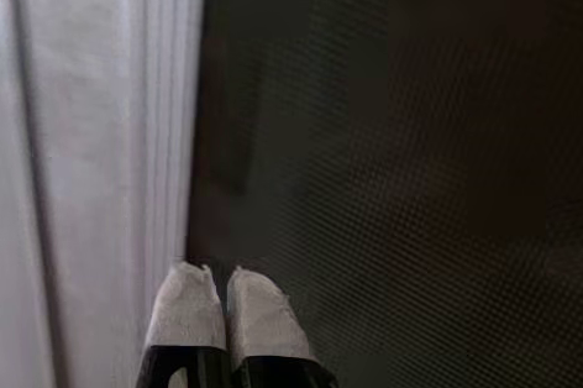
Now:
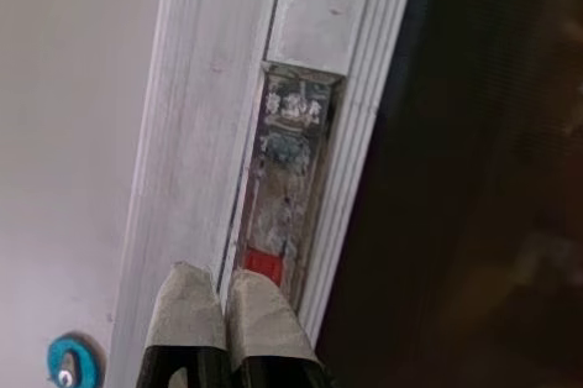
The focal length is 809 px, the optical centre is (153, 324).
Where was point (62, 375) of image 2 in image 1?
out of view
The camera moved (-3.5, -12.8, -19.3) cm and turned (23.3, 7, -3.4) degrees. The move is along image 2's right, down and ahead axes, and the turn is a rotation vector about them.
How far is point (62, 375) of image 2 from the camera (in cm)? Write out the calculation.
Same point in image 1: out of view, so can't triangulate
Estimated depth ≈ 60.6 cm
